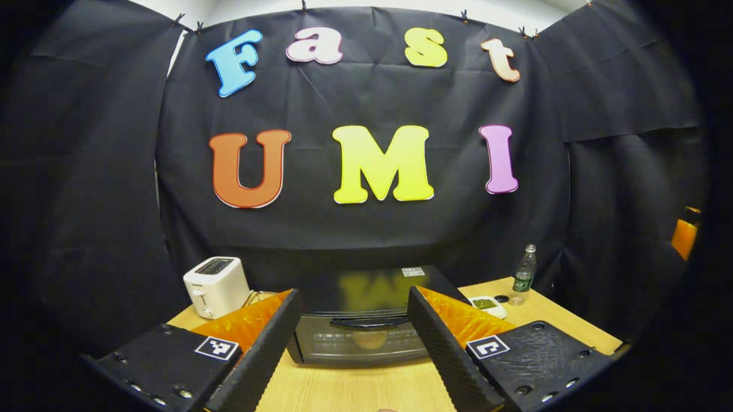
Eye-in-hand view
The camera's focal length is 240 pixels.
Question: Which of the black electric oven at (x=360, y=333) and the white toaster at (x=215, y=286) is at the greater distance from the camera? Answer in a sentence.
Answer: The white toaster is the more distant one.

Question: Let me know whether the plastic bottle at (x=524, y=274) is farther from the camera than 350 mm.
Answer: yes

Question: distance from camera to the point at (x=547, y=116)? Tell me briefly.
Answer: About 755 mm.

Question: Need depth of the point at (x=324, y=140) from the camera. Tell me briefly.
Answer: 723 mm from the camera.

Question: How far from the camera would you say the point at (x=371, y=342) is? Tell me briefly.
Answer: About 364 mm from the camera.

